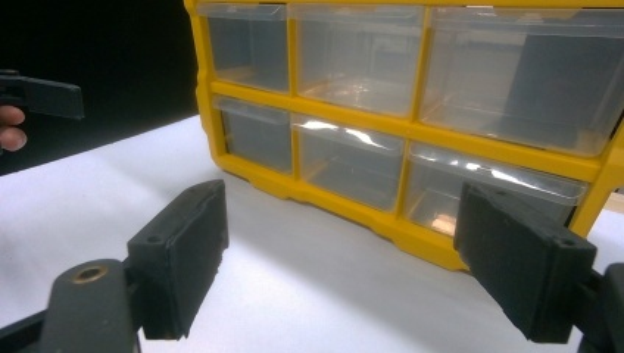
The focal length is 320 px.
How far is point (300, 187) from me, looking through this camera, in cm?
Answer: 35 centimeters
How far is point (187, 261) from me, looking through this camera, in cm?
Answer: 7 centimeters
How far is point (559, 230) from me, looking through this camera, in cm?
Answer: 7 centimeters
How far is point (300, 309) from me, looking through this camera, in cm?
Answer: 24 centimeters
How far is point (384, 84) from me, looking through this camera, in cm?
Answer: 26 centimeters
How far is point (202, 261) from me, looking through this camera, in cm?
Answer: 8 centimeters
